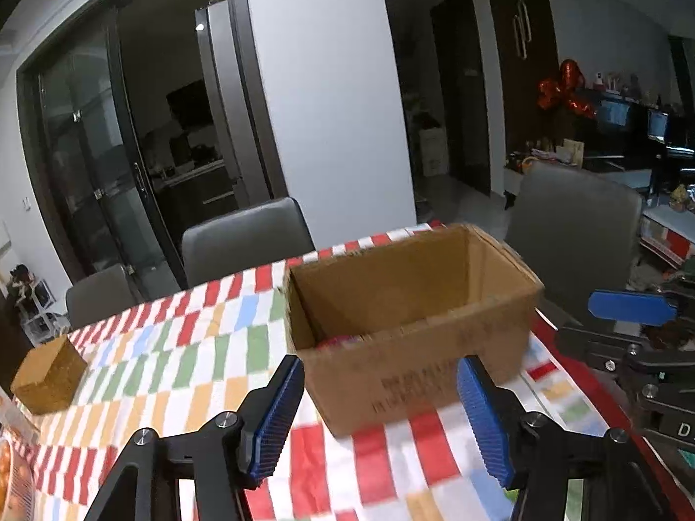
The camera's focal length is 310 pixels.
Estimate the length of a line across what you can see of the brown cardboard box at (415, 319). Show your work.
Real size ≈ 19.4 cm
Opposite edges: (395, 242), (438, 406)
Size in pixels = √((438 − 395)² + (406 − 242)²) = 170 px
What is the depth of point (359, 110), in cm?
120.0
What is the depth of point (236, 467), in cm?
6.2
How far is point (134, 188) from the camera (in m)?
1.155
